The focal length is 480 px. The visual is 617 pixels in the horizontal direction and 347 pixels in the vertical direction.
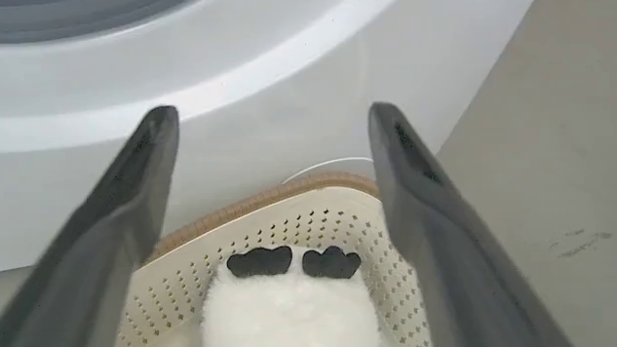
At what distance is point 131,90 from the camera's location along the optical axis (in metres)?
0.310

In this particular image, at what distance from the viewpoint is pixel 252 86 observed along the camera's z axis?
0.316 meters

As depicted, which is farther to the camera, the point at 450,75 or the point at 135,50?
the point at 450,75

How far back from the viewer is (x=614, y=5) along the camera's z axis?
2.635 feet

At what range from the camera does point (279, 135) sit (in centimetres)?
37.5

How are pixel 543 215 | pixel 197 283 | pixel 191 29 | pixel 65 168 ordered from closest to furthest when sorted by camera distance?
pixel 191 29
pixel 65 168
pixel 197 283
pixel 543 215

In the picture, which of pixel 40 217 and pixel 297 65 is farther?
pixel 40 217

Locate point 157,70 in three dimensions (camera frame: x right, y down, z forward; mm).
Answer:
(-100, -67, 302)

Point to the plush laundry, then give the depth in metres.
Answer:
(290,338), 0.381 metres

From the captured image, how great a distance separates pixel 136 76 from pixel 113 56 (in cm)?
2.3

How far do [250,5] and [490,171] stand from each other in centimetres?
44.6

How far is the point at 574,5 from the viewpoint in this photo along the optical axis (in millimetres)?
792

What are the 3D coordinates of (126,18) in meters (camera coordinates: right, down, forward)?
(-0.105, -0.088, 0.257)

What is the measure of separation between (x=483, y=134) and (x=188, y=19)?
1.588 feet

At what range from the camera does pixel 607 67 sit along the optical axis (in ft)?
2.394

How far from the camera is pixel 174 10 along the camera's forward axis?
0.867 feet

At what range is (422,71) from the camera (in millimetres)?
348

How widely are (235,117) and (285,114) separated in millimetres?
37
